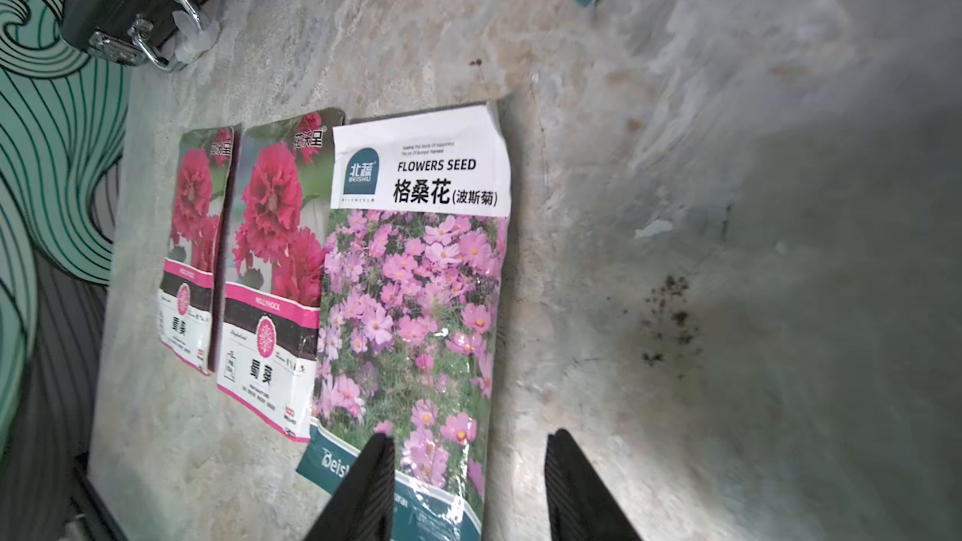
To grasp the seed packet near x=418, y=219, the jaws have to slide left.
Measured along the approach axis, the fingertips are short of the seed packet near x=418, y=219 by 93 mm.
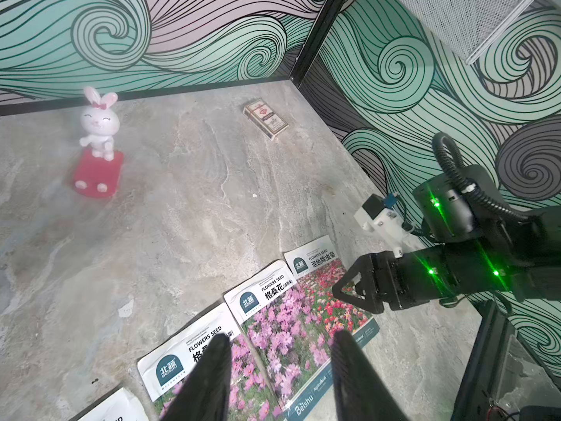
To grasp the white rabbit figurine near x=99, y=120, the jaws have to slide left.
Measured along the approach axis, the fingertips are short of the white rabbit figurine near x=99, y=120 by 269 mm.
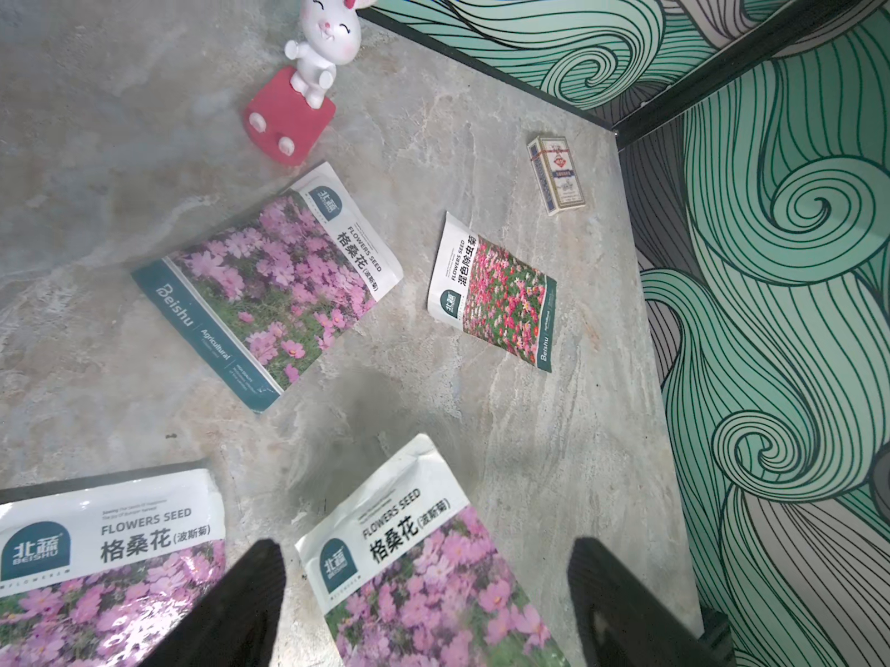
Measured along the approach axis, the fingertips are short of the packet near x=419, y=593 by 61 mm.
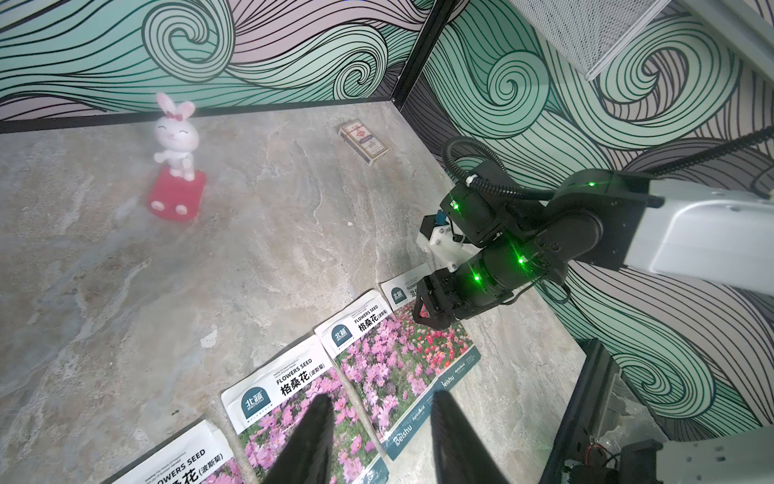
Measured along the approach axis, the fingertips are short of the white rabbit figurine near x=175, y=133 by 263 mm.
